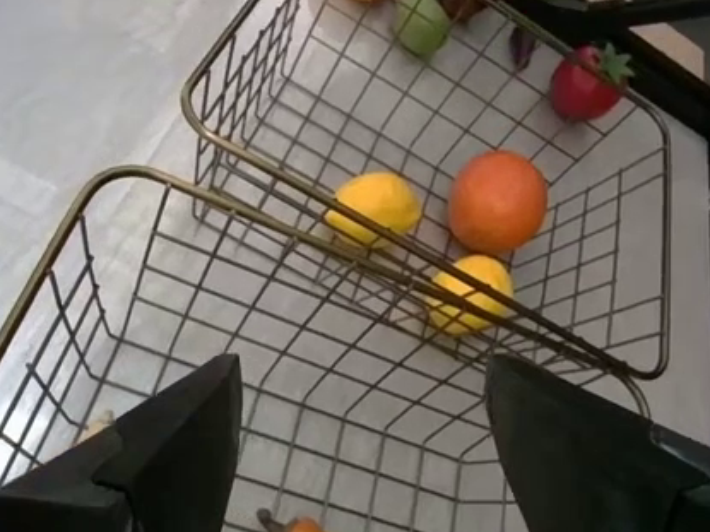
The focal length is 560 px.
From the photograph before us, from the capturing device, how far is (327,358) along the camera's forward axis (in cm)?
36.0

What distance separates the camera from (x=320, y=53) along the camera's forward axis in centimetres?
47.3

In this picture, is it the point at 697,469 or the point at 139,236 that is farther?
the point at 139,236

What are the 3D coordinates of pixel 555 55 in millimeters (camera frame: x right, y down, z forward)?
(217, -230, 631)

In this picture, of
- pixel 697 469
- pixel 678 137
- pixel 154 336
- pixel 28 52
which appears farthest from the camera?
pixel 678 137

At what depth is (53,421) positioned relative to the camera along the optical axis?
0.272 metres

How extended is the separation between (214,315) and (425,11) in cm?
33.1

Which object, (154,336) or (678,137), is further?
(678,137)

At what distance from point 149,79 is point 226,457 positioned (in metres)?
0.364

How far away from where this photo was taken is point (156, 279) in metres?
0.330

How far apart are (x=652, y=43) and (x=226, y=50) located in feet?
1.871

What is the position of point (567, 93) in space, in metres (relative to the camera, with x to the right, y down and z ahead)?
(0.203, -0.166, 0.556)

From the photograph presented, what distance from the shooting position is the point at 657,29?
75.6 cm

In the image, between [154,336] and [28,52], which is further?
[28,52]

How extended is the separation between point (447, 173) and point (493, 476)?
0.790 ft

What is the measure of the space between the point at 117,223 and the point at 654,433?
32.4 centimetres

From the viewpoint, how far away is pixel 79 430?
0.278m

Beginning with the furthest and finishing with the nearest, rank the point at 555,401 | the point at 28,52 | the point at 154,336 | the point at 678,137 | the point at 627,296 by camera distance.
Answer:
1. the point at 678,137
2. the point at 627,296
3. the point at 28,52
4. the point at 154,336
5. the point at 555,401

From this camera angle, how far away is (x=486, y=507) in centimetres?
36.5

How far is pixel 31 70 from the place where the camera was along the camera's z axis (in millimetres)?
353

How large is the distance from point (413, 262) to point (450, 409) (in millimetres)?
111

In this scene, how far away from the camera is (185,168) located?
372 millimetres

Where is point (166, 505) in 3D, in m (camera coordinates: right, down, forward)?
(-0.023, 0.029, 0.065)
